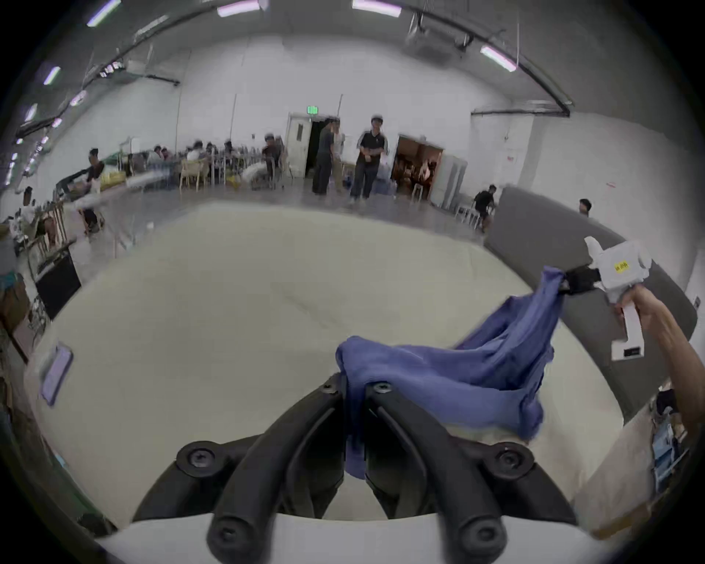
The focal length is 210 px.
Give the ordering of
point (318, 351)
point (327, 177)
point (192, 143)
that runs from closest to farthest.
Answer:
point (318, 351)
point (327, 177)
point (192, 143)

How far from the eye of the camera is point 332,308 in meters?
0.52

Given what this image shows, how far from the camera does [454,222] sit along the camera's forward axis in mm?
4899

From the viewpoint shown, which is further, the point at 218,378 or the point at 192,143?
the point at 192,143

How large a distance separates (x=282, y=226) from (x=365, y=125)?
21.109 feet

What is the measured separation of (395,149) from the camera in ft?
19.05

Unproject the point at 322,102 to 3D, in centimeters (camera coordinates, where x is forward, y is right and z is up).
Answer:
(483.3, -93.4, 552.4)

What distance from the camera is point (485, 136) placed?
535.7 cm

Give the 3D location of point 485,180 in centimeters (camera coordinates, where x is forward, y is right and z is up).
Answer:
(629.9, 501.6, 386.0)

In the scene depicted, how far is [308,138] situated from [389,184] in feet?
9.72

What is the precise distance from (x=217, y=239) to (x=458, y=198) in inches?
271.32

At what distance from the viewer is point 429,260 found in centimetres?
89.0

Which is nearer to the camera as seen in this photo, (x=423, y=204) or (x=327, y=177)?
(x=327, y=177)

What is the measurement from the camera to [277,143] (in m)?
3.54

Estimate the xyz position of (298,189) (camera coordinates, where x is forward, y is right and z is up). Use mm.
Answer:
(4478, -1267, 2171)

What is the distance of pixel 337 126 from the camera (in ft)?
11.17

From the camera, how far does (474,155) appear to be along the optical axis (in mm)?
5809

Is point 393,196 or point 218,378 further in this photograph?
point 393,196

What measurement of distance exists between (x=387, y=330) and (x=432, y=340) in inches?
4.53

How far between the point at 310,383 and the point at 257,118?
25.028ft

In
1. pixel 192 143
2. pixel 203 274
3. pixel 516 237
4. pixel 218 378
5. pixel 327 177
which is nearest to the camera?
pixel 218 378

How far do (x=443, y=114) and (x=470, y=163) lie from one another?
204.1 cm

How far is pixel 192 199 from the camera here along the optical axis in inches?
116.52
